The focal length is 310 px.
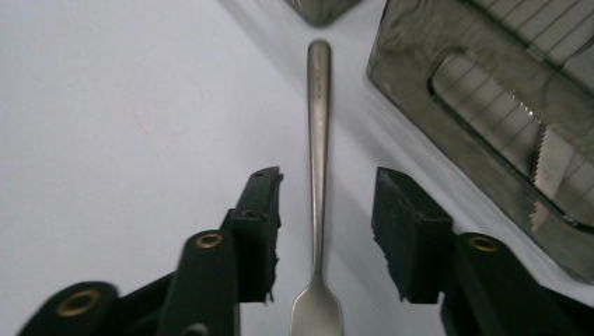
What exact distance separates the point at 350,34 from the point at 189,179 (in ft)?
0.395

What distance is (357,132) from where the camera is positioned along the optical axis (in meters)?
0.159

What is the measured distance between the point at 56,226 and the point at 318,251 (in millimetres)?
135

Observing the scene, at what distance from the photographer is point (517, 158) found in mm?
152

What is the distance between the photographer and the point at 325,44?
16.9 cm

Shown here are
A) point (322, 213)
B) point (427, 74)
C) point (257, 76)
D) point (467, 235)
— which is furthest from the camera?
point (257, 76)

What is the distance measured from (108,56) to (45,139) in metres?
0.058

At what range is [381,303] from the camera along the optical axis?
0.454ft

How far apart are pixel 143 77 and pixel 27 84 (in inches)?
2.75

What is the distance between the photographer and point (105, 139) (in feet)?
0.545

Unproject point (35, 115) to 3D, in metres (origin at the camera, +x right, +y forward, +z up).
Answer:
(-0.148, 0.172, 0.030)

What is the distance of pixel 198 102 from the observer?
0.551 ft

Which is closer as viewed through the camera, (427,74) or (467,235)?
(467,235)

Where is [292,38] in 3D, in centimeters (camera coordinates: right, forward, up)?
(-0.3, 17.4, 7.4)

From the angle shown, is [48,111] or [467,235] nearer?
[467,235]

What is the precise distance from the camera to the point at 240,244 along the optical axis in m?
0.071

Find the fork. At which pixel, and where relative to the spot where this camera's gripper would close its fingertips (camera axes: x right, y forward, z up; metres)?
(318,174), offset (0.002, 0.041, 0.003)

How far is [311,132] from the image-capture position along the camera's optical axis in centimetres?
15.9
